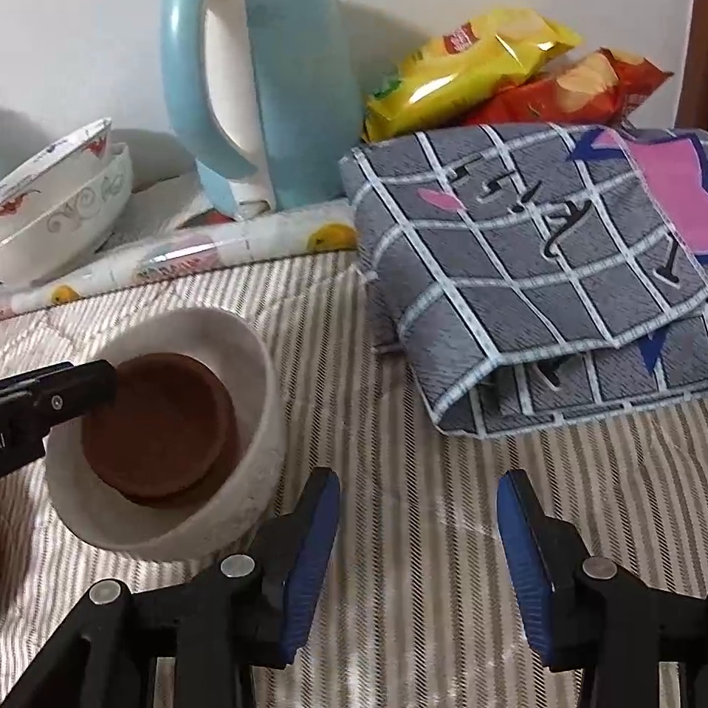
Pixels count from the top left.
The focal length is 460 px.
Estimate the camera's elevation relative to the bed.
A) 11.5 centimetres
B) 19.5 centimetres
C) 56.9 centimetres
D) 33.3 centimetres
B

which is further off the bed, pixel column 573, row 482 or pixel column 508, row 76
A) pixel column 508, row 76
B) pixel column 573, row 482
A

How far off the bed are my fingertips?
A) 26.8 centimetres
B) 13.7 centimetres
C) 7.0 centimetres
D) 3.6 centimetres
C

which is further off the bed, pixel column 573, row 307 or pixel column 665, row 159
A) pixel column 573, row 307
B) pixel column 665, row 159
B

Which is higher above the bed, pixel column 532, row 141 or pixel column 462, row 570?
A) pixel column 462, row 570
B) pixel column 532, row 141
B

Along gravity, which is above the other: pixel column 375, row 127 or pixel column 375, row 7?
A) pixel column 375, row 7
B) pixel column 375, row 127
A

